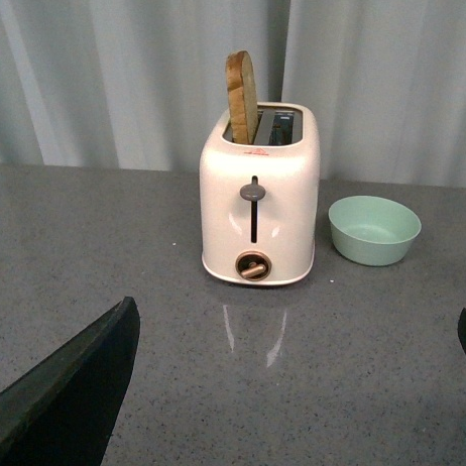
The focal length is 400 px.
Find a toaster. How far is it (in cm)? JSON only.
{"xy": [258, 188], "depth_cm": 38.0}
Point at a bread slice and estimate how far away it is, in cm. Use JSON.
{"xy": [241, 85], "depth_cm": 42.2}
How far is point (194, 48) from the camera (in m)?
0.631
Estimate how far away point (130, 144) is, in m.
0.725
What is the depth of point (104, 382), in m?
0.082
